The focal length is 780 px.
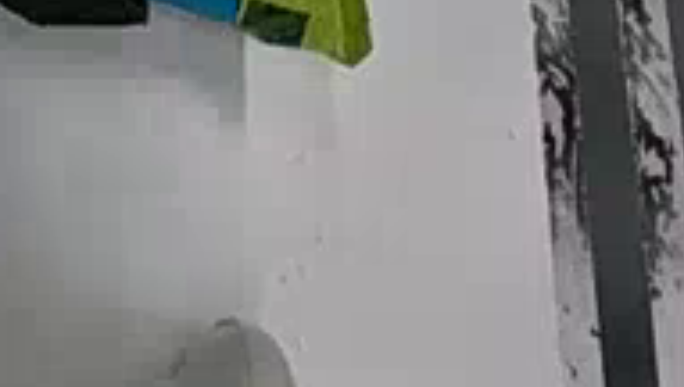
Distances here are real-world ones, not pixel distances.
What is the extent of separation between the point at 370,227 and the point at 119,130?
136 mm

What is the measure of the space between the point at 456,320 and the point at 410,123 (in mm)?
113

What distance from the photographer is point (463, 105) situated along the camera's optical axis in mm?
473

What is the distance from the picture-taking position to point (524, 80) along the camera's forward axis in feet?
1.729

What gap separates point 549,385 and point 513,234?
97mm

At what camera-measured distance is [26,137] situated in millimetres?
289

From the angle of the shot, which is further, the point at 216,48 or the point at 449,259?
the point at 449,259

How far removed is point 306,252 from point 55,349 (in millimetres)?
121

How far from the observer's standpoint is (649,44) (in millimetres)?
2585

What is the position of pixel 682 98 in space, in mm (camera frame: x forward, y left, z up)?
(2702, -1232, 346)

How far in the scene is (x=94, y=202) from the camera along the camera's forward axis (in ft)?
0.983

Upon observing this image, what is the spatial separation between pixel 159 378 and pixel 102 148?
0.293 feet

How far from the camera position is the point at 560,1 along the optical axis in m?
2.192

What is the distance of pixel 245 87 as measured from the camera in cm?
36.0

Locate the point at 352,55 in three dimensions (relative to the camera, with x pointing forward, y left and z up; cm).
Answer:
(34.1, -0.6, 6.0)

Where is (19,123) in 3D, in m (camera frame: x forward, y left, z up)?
(0.289, 0.112, 0.024)

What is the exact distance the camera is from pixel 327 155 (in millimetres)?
386

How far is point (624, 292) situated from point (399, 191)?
1.885m

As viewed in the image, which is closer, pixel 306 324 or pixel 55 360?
pixel 55 360

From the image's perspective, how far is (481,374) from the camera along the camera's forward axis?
430mm

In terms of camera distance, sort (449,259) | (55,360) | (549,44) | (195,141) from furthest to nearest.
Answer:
1. (549,44)
2. (449,259)
3. (195,141)
4. (55,360)

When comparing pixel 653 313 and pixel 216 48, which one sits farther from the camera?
pixel 653 313

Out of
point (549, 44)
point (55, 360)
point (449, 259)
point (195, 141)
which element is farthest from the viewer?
point (549, 44)
